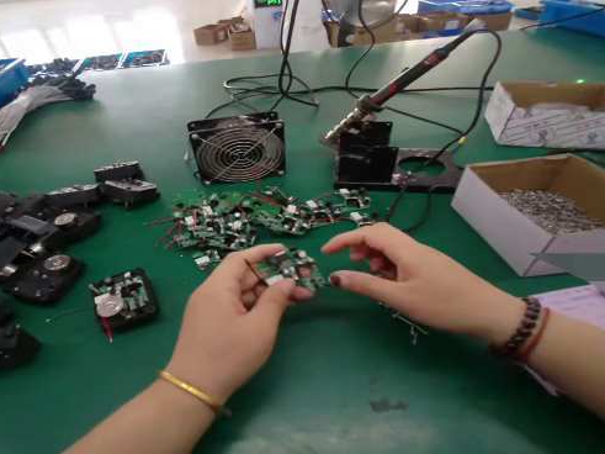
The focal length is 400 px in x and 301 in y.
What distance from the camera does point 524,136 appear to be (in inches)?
23.61

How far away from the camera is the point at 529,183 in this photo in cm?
49.8

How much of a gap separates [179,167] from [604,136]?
0.596 m

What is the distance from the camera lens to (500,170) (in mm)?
468

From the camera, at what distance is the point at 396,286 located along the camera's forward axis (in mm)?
312

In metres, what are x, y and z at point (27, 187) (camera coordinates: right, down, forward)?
(-0.413, -0.076, 0.536)

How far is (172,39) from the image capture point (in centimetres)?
666.5

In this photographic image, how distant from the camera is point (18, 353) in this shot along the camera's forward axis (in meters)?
0.320

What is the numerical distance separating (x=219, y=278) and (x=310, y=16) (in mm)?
3572

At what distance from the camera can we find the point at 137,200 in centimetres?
48.5

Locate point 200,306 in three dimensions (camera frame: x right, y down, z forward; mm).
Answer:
(-73, 73, 287)

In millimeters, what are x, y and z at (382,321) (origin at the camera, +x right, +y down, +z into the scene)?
(70, 113, 405)

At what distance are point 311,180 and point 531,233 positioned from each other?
12.10 inches

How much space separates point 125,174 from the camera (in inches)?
19.86

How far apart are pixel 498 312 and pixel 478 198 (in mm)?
195

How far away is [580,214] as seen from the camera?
479mm
